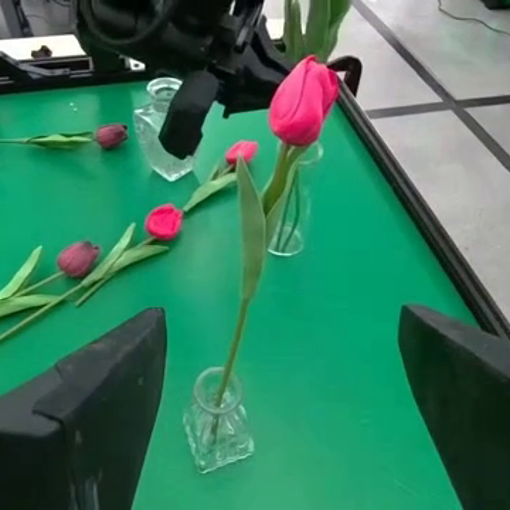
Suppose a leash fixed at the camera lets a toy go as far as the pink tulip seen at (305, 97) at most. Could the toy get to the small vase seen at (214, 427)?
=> no
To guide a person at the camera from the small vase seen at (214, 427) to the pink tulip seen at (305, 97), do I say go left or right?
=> right
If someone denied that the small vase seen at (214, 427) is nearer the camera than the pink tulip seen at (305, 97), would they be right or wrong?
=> right
